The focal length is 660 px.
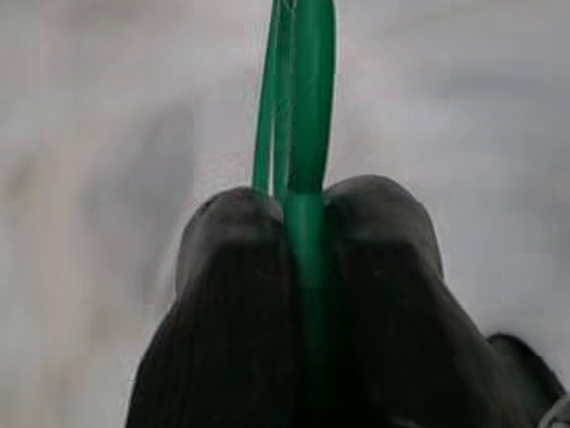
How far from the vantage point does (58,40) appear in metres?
0.787

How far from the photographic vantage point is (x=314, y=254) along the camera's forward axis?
7.6 centimetres

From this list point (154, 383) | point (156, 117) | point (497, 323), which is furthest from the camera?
point (156, 117)

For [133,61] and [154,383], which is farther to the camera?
[133,61]

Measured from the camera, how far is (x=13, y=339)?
774 millimetres

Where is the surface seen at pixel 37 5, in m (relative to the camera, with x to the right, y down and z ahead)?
(-0.313, -0.264, 0.793)

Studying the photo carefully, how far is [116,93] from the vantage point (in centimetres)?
77.5

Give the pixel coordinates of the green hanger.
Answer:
[301,31]

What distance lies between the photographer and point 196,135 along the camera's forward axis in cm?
76.1

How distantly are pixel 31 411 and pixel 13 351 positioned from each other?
73 millimetres

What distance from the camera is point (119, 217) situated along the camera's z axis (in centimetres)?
76.7

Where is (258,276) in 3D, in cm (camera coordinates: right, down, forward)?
(-0.3, 0.7, 6.9)

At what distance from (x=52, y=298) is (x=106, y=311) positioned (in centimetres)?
7.1

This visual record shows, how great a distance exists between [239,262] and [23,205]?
0.778 m

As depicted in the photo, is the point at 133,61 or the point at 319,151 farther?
the point at 133,61

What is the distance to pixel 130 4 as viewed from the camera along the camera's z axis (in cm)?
78.0

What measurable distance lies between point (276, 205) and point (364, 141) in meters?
0.652

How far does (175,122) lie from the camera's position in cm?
76.5
